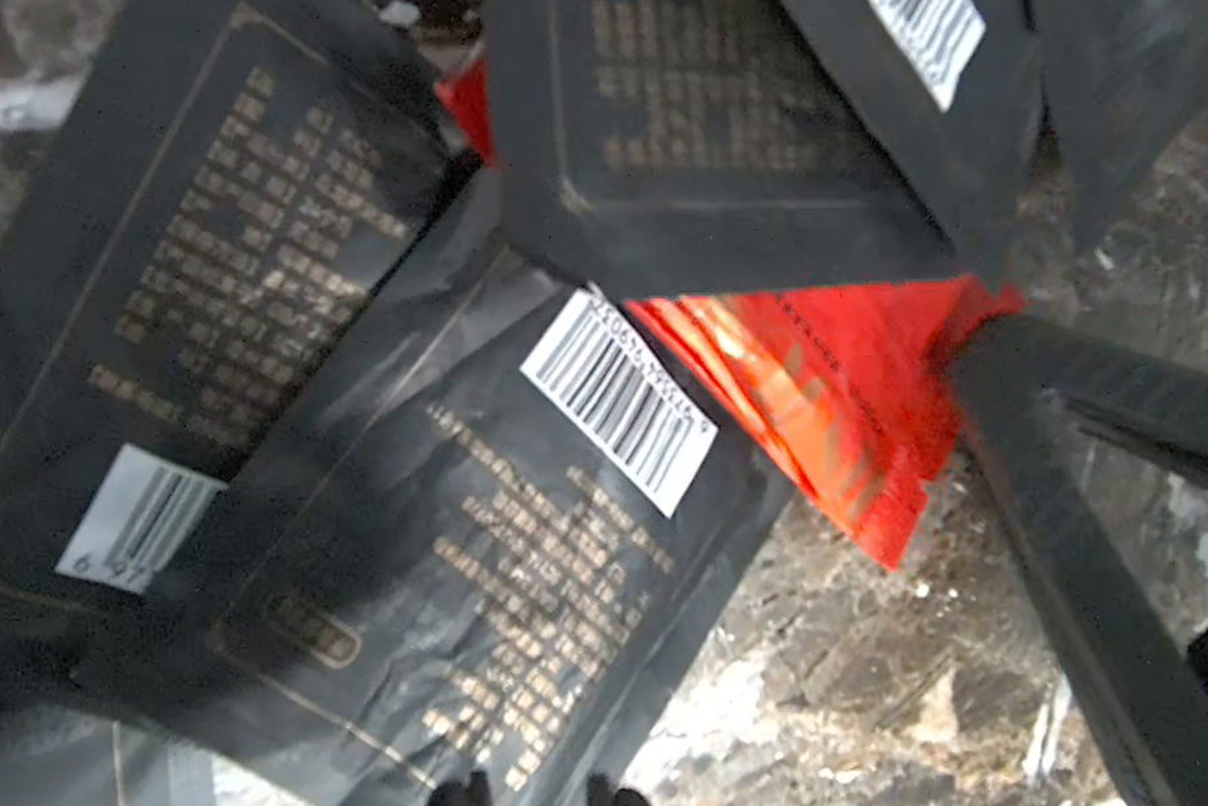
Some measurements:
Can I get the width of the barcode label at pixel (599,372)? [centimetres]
1.6 cm.
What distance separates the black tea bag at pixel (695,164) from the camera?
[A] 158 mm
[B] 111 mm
B
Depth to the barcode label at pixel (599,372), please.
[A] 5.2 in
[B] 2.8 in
A
